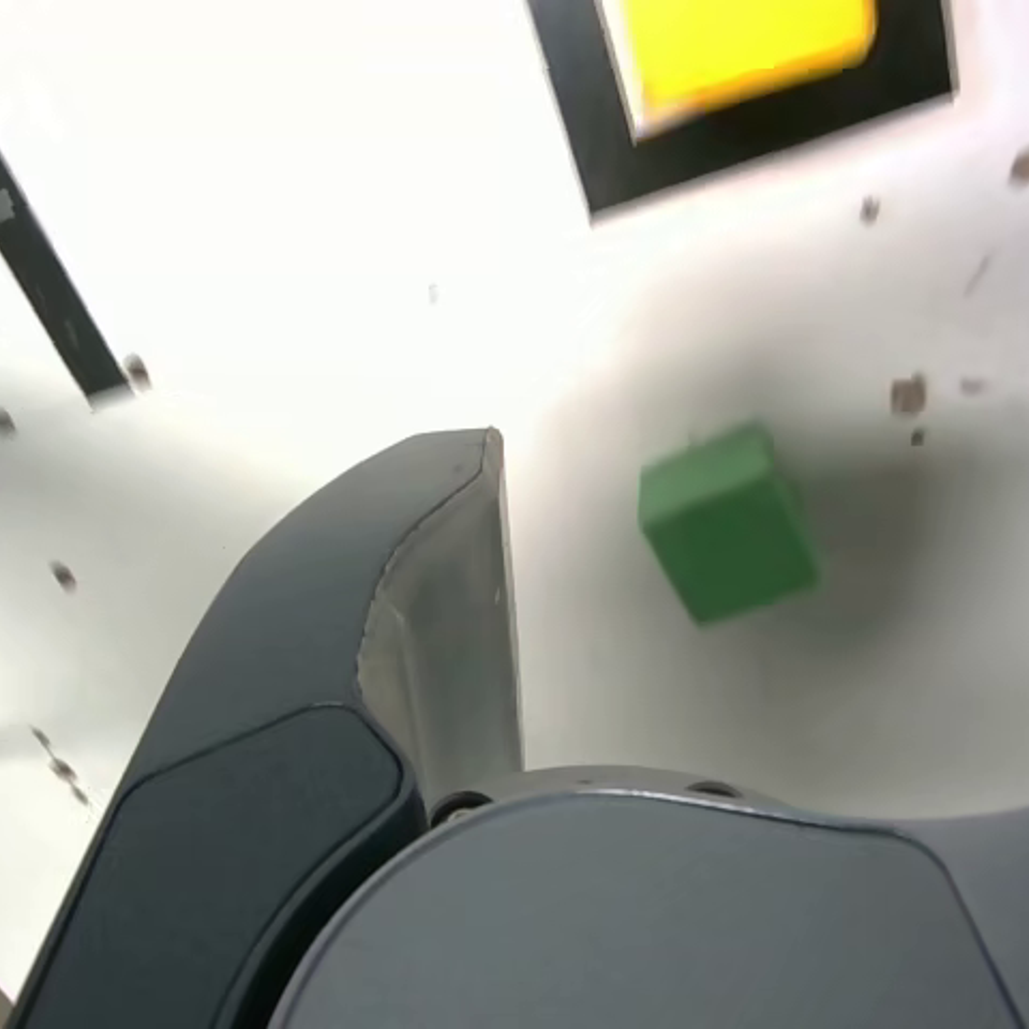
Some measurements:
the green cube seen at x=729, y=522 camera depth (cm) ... 23
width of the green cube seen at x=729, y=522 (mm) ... 41
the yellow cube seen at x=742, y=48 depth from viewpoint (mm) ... 200
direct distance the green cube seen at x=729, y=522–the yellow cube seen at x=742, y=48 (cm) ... 12
